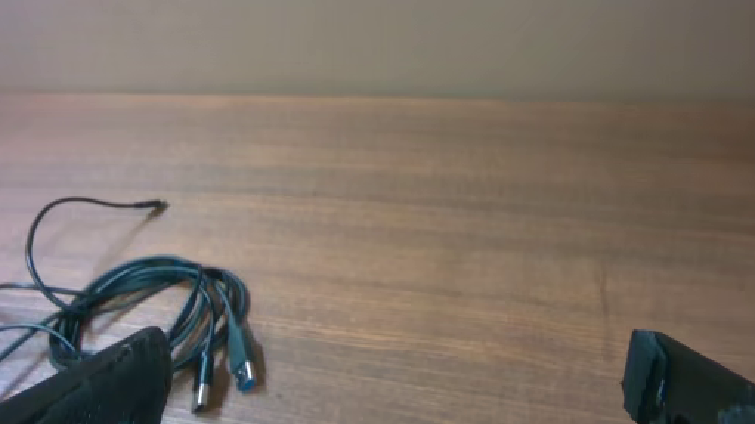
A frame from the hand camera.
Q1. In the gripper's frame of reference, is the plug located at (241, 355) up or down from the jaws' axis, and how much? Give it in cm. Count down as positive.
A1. 14.2

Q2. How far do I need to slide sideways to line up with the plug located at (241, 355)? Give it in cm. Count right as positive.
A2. -9.8

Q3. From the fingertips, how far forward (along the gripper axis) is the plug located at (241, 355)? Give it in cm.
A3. 14.1

